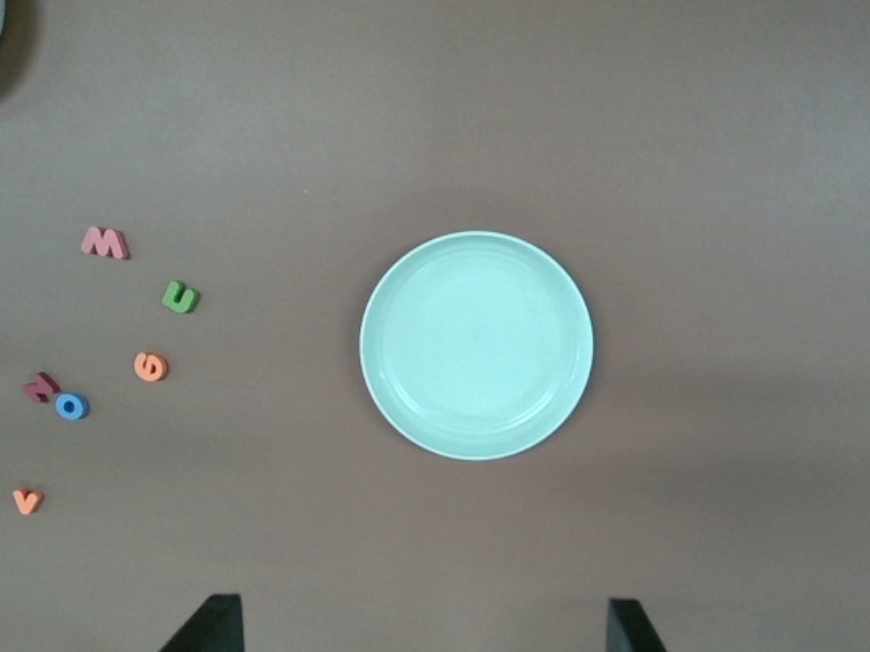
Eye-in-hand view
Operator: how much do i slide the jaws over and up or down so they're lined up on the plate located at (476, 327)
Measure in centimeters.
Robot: The alignment correction needed for the plate located at (476, 327) in the gripper frame is 1.9 cm right and 6.7 cm up.
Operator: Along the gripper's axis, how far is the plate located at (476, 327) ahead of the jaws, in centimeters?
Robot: Ignoring sideways offset, the plate located at (476, 327) is ahead of the fingertips along the approach axis by 39.1 cm.
